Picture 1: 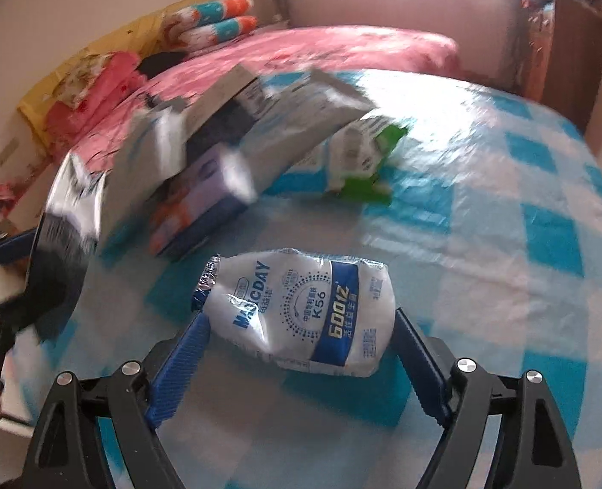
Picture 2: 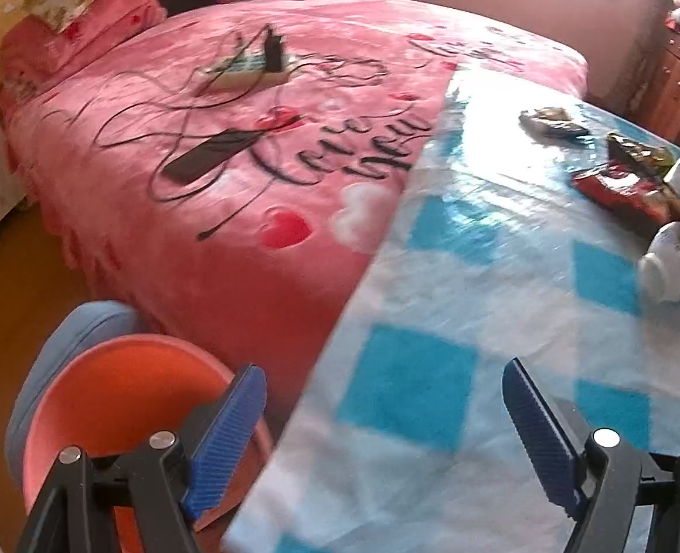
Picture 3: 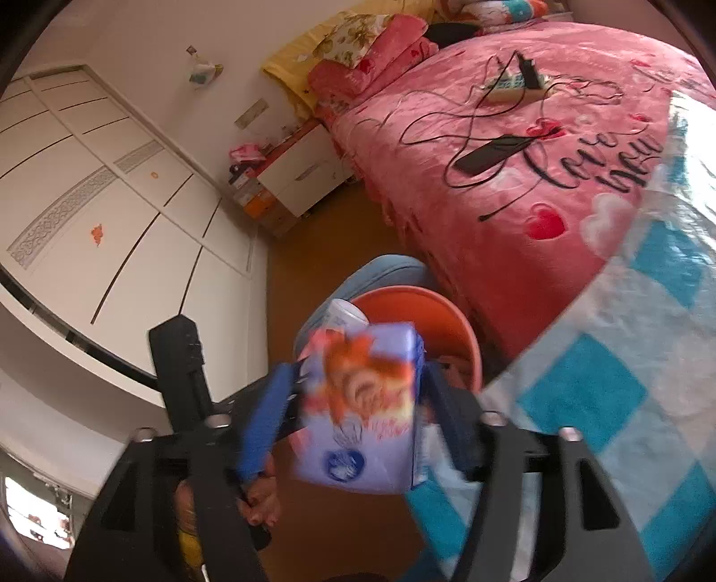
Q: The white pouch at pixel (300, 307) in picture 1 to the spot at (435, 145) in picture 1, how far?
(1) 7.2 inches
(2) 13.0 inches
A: 1
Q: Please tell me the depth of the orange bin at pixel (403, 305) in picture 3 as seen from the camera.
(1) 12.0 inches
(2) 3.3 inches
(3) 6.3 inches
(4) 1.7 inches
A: 1
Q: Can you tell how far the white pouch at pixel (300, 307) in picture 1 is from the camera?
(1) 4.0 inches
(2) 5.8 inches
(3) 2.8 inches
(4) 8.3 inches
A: 1
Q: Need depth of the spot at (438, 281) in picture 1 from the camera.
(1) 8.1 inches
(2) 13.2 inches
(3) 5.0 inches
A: 3
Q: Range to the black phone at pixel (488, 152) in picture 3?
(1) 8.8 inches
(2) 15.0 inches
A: 2
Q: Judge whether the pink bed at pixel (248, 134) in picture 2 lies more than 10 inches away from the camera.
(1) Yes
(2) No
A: 1
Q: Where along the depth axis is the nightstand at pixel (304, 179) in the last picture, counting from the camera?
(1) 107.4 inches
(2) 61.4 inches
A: 2
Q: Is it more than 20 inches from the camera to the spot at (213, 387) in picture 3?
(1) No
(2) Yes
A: 2
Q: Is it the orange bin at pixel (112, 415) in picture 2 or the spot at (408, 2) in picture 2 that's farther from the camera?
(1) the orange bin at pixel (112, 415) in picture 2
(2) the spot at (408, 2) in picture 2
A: 2
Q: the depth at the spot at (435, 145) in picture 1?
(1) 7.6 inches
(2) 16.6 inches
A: 1
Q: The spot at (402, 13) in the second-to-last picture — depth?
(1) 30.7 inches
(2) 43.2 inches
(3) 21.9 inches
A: 2
